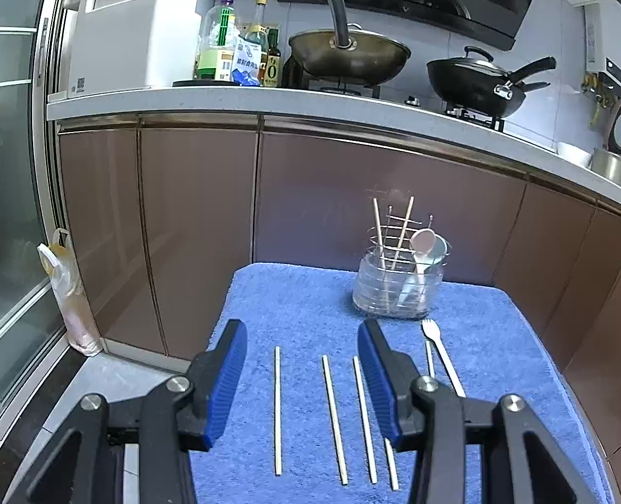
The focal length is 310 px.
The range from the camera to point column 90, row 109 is 47 centimeters.
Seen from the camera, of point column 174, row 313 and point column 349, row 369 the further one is point column 174, row 313.
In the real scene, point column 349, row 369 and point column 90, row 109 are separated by 70 centimeters, point to point.
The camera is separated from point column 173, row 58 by 51 centimeters.
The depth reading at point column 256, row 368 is 37 centimeters.
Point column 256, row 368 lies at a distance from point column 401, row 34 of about 110 centimeters.
